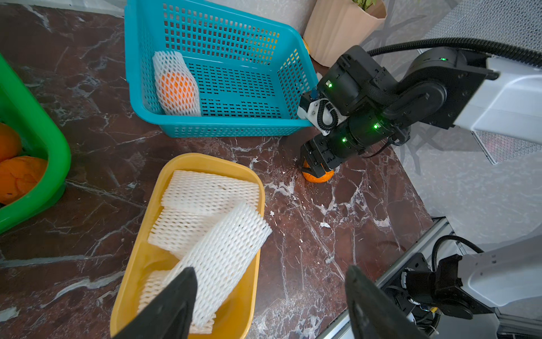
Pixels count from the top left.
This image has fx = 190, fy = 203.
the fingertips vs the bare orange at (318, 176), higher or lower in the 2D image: lower
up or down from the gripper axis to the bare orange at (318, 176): down
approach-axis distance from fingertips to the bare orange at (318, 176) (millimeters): 257
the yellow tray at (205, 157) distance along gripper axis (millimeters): 219
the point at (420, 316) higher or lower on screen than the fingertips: lower
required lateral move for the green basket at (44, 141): left
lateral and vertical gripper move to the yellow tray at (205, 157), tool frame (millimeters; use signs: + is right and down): (-103, +35)
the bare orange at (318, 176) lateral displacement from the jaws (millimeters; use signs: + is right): +95
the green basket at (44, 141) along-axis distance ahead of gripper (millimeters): 137
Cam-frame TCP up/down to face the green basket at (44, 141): up
